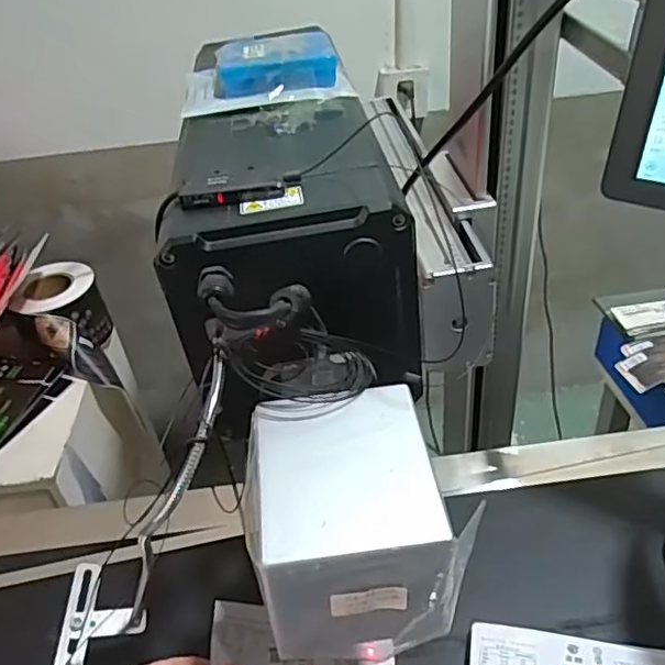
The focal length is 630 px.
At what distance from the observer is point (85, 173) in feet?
3.876

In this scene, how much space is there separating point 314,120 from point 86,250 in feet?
2.791

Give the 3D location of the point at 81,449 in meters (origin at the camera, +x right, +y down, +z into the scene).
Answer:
(-0.386, 0.179, 0.975)

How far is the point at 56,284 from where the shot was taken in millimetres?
1082

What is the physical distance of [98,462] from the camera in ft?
3.301

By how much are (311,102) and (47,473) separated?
0.634 m

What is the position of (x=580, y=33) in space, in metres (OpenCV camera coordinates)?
(0.231, -0.278, 0.589)

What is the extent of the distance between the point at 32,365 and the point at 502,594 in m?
0.852

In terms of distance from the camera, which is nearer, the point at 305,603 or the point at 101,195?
the point at 305,603

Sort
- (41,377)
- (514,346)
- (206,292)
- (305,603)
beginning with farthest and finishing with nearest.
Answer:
1. (41,377)
2. (514,346)
3. (206,292)
4. (305,603)

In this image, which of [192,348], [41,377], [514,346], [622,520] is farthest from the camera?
[41,377]

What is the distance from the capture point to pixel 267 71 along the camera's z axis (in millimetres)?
567

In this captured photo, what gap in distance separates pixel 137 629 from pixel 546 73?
2.014ft

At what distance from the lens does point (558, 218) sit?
4.499 feet

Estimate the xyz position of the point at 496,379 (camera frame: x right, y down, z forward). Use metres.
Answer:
(0.214, 0.062, 0.828)

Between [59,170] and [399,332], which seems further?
[59,170]

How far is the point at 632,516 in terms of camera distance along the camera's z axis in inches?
23.11

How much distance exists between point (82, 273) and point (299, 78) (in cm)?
64.4

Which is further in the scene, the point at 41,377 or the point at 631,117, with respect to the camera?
the point at 41,377

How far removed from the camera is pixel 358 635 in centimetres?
34.7

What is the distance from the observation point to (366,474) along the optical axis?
1.129 feet

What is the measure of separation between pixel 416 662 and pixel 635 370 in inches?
20.75

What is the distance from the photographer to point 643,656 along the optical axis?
482 millimetres
